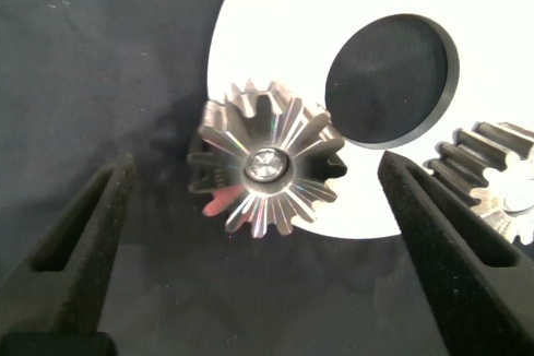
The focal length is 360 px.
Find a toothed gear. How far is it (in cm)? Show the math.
Location: (264, 162)
Edge pixels: (247, 221), (290, 91)
Size in pixels = sqrt((290 - 247)^2 + (221 - 91)^2) = 137 px
Real size ≈ 4.4 cm
Depth = focal length * real size / size in pixels = 360 * 4.4 / 137 = 11.6 cm
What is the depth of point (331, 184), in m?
0.15
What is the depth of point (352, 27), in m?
0.12
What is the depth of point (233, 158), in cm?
10.8
